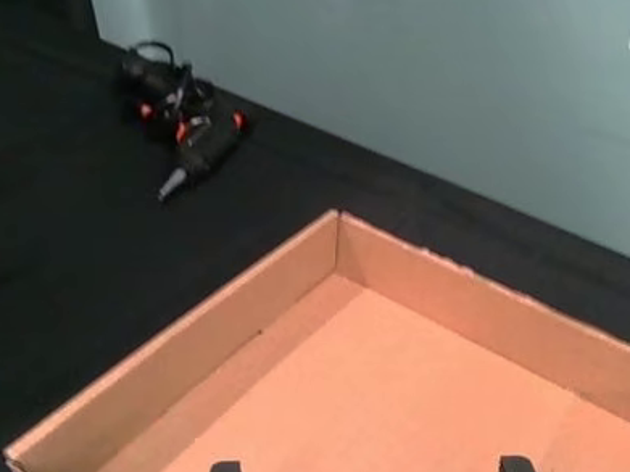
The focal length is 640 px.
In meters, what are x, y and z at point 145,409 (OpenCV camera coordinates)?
(-0.073, 0.075, 0.271)

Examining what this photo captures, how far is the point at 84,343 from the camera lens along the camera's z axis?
12.54 inches

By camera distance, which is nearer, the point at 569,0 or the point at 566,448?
the point at 566,448

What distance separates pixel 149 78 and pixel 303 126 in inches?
4.88

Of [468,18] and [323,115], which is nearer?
[468,18]

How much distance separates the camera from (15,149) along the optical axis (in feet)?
1.539

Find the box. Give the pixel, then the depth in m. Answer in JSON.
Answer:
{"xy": [197, 356], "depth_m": 0.289}

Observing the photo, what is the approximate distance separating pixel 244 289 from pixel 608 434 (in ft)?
0.594

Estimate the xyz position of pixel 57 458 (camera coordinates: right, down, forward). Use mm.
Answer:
(-97, 84, 237)

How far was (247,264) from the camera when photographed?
373 millimetres

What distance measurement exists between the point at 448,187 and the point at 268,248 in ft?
0.471

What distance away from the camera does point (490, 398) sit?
298 mm

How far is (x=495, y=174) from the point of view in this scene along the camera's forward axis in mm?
758

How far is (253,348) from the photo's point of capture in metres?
0.318

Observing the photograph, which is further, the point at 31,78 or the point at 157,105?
the point at 31,78

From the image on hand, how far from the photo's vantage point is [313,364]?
310 millimetres

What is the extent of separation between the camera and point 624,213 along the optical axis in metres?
0.673

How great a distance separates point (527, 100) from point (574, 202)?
0.125 m
